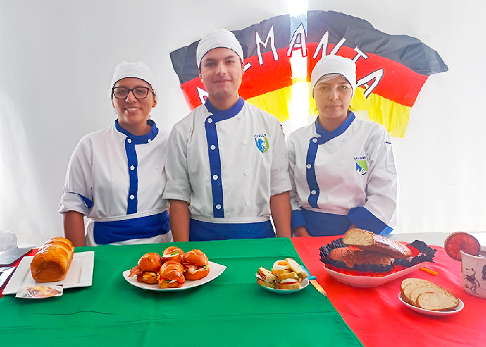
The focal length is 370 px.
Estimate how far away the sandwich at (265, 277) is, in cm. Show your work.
Edges: (256, 275), (277, 281)
Real size ≈ 6.4 cm
Size in the image = √((277 − 256)² + (281 − 275)²) = 22 px
Distance from the camera = focal length × real size ÷ size in the image = 370 × 6.4 ÷ 22 = 107.6 cm
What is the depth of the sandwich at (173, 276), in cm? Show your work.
Edges: (171, 260), (171, 288)
Real size ≈ 8.0 cm
Size in the image = 288 − 260 = 28 px
Distance from the camera = focal length × real size ÷ size in the image = 370 × 8.0 ÷ 28 = 105.7 cm
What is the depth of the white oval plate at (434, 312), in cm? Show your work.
Edges: (399, 299), (464, 306)
Real size ≈ 15.9 cm
Size in the image = √((464 − 399)² + (306 − 299)²) = 65 px
Distance from the camera = focal length × real size ÷ size in the image = 370 × 15.9 ÷ 65 = 90.5 cm
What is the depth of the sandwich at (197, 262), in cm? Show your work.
Edges: (195, 249), (195, 280)
Real size ≈ 9.5 cm
Size in the image = 280 − 249 = 31 px
Distance from the camera = focal length × real size ÷ size in the image = 370 × 9.5 ÷ 31 = 113.4 cm
